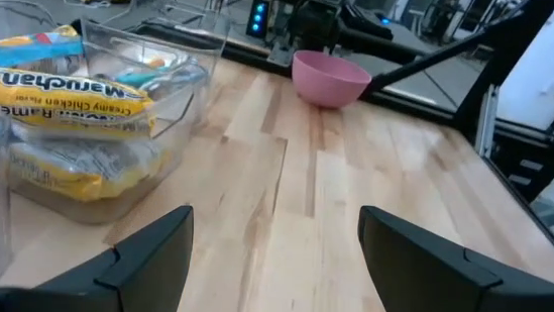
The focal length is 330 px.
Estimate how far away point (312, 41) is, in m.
0.674
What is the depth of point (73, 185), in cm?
25.1
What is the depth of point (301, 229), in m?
0.326
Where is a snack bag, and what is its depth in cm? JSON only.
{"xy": [72, 103], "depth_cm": 23.5}
